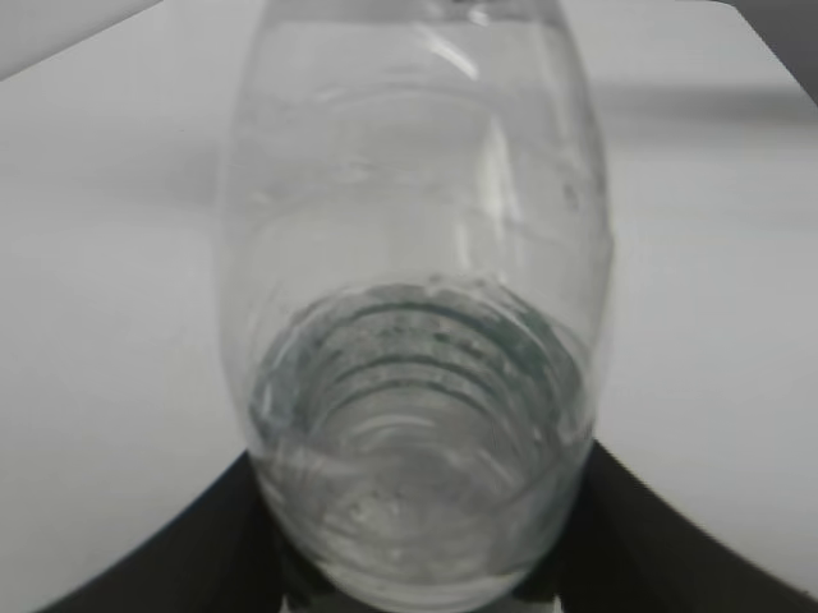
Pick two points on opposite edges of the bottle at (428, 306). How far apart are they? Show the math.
True size ≈ 15.6 cm
Edges: (220, 306), (603, 306)
Size in pixels = 603 - 220 = 383 px
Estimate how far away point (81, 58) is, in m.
0.519
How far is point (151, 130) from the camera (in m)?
0.394
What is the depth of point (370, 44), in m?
0.485
